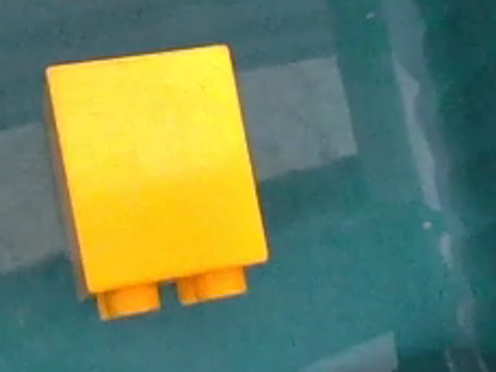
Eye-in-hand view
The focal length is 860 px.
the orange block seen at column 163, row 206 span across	0.032m
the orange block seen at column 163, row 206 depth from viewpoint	0.144m
